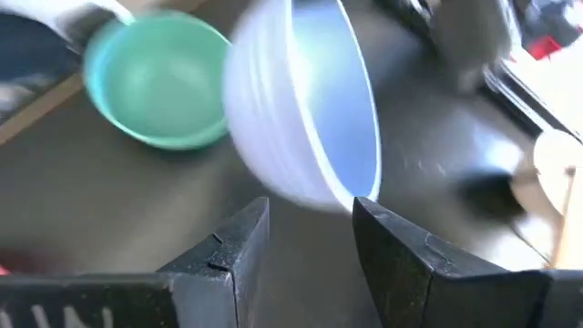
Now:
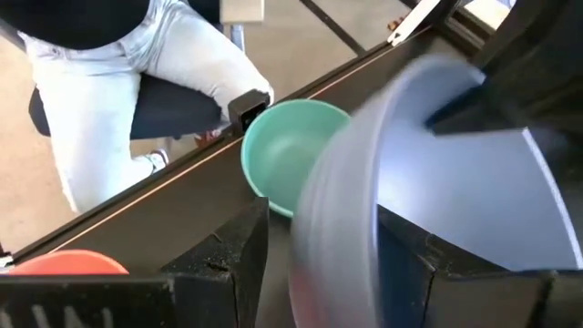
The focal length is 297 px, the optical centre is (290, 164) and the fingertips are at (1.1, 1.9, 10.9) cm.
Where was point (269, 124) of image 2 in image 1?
[123, 52]
